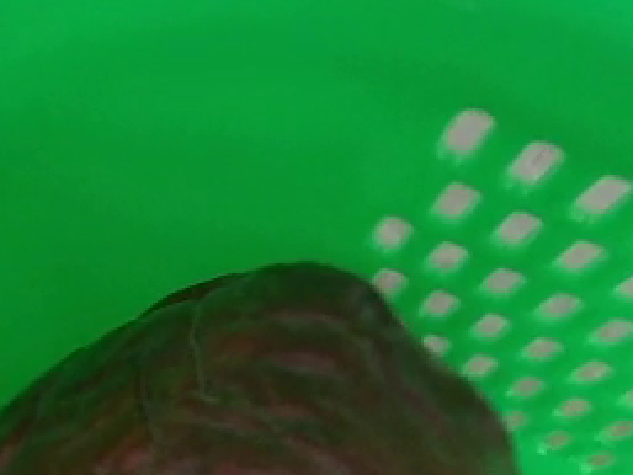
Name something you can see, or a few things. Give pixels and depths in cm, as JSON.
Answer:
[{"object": "green basket", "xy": [75, 43], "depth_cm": 8.1}]

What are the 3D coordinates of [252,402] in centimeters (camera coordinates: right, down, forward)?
(-0.7, 1.7, 10.1)

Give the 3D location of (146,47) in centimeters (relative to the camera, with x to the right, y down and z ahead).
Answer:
(-1.5, -1.7, 8.4)

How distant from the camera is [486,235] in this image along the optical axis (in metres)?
0.107

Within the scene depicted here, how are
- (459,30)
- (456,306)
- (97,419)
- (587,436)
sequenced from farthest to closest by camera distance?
1. (587,436)
2. (456,306)
3. (97,419)
4. (459,30)

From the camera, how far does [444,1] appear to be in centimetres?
8.1

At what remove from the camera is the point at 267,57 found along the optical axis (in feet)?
0.283

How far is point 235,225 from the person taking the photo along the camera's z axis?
0.355ft

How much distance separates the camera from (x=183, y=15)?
0.269ft

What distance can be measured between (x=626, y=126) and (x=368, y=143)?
0.024 meters

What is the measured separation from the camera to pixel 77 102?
86 millimetres

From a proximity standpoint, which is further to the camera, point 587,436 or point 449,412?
point 587,436

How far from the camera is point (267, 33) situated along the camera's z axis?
0.084 metres

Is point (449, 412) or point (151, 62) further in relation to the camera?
point (449, 412)

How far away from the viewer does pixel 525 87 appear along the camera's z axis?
0.279 feet

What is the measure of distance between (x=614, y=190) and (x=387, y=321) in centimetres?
3.3

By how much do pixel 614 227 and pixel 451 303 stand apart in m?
0.029
